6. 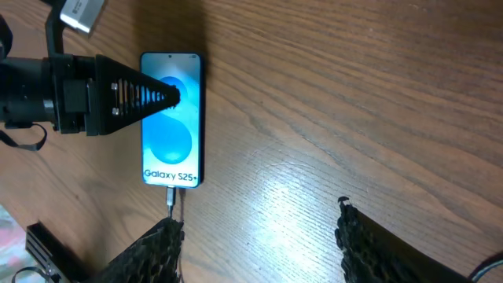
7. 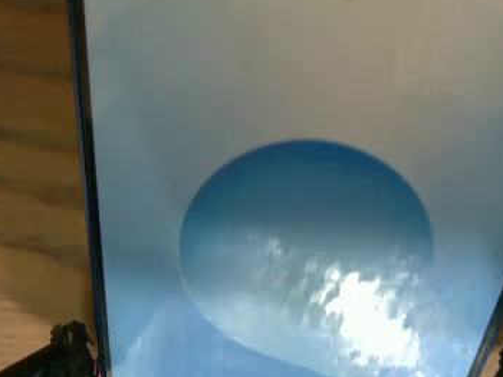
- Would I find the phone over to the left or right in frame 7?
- right
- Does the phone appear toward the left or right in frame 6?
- left
